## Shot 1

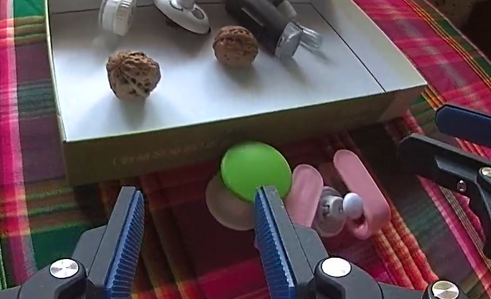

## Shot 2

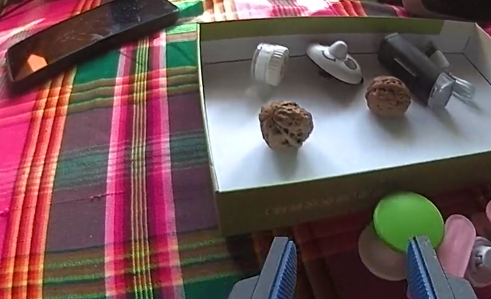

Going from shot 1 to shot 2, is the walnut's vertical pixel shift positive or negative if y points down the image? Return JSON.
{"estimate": "positive"}
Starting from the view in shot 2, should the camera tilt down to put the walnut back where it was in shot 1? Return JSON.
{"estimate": "yes"}
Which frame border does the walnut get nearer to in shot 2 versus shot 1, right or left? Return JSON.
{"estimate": "right"}
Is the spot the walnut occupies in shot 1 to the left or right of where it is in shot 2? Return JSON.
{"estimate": "left"}
